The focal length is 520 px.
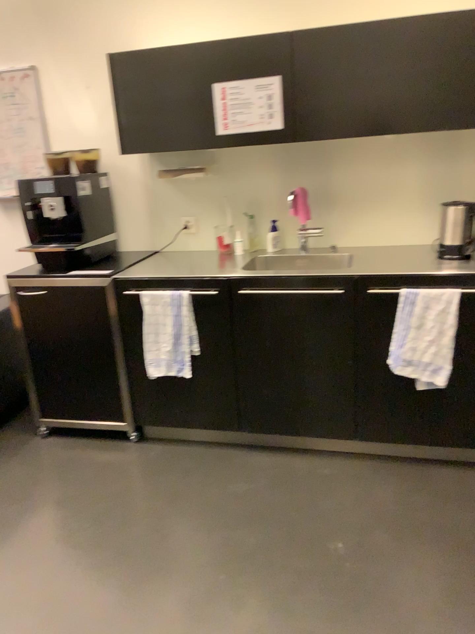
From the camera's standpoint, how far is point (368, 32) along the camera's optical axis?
2.13 metres

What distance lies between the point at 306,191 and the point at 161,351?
1125 millimetres

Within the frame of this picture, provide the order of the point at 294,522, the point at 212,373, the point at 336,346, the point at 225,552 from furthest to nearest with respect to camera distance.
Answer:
the point at 212,373, the point at 336,346, the point at 294,522, the point at 225,552

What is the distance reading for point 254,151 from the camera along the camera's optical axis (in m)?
2.74

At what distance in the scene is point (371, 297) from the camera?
7.23ft

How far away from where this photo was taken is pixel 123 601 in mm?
1759

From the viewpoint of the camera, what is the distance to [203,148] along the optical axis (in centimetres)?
256

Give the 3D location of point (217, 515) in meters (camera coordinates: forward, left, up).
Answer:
(2.15, 0.08, -0.84)

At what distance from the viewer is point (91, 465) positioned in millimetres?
2555

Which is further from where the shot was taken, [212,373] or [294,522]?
[212,373]

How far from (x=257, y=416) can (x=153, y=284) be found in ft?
2.61

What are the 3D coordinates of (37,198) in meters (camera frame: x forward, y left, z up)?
(2.66, 1.01, 0.57)

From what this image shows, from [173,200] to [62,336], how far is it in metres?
0.95

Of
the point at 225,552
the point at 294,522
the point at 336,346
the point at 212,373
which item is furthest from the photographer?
the point at 212,373

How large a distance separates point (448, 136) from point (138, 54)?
1.50 metres

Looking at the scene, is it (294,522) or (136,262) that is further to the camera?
(136,262)

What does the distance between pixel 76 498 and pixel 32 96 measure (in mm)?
2143

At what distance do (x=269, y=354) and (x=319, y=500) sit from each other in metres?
0.66

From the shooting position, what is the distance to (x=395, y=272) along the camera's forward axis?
8.75 ft

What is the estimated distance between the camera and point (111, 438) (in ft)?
9.07

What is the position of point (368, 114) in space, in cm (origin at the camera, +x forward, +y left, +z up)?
(223, -56, 83)

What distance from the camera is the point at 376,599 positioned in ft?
5.60

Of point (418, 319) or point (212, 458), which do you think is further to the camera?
point (212, 458)
